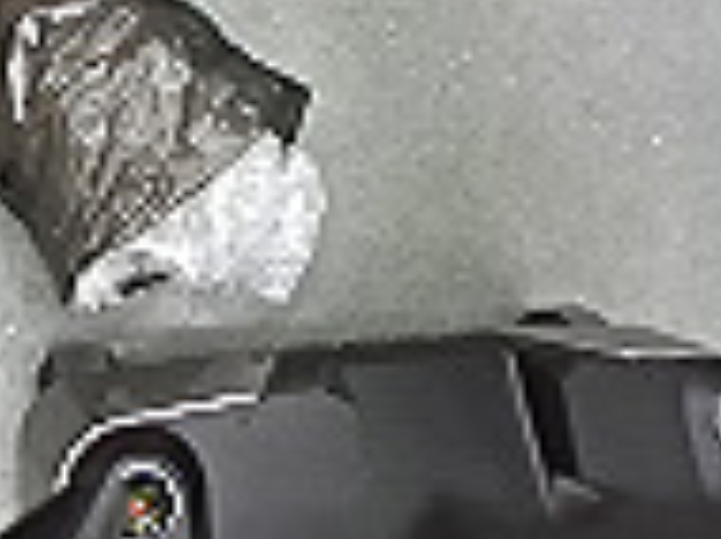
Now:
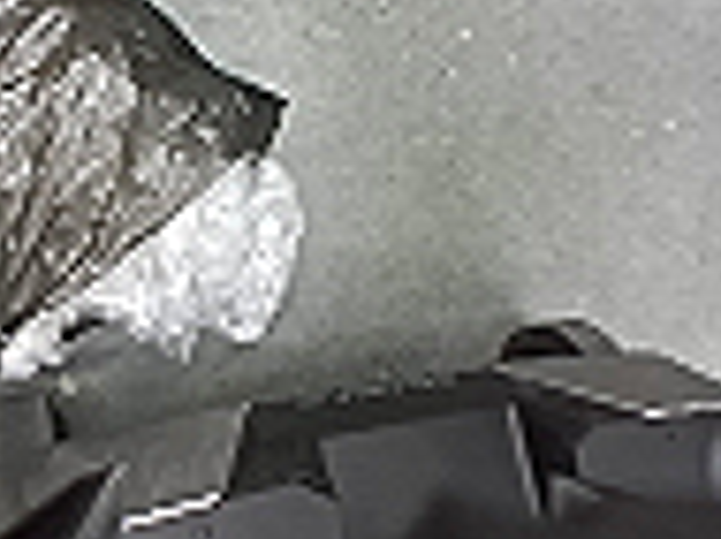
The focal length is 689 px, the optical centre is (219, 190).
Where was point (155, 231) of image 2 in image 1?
[204, 186]
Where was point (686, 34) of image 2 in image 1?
[669, 61]
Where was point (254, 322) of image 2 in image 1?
[282, 286]
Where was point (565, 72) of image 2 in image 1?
[558, 90]
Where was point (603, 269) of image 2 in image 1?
[599, 269]
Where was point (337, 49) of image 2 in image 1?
[354, 65]
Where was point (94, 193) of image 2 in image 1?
[156, 151]
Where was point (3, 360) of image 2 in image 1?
[77, 290]
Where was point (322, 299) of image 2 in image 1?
[341, 284]
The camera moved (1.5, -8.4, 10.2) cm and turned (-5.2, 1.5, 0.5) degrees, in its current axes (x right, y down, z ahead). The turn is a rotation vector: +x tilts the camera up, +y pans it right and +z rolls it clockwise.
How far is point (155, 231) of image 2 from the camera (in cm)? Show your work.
In image 1: (204, 186)
Lens distortion: small
Without the rotation = (204, 186) rotated by (5.2, -1.5, -0.5) degrees = (186, 123)
Disparity in y = 123 - 231 = -108 px
Pixels from centre = 123 - 190 = -67 px
Depth = (focal length * move down - pixels from centre * move ahead) / disparity = (689 * (-8.4) - (-67) * 10.2) / (-108) = (-5787.6 - (-683.4)) / (-108) = -5104.2 / (-108) = 47.3 cm
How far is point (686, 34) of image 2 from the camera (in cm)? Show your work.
In image 1: (669, 61)
Lens distortion: small
Without the rotation = (669, 61) rotated by (5.2, -1.5, -0.5) degrees = (652, -6)
Disparity in y = -6 - 34 = -40 px
Pixels from centre = -6 - 190 = -196 px
Depth = (focal length * move down - pixels from centre * move ahead) / disparity = (689 * (-8.4) - (-196) * 10.2) / (-40) = (-5787.6 - (-1999.2)) / (-40) = -3788.4 / (-40) = 94.7 cm
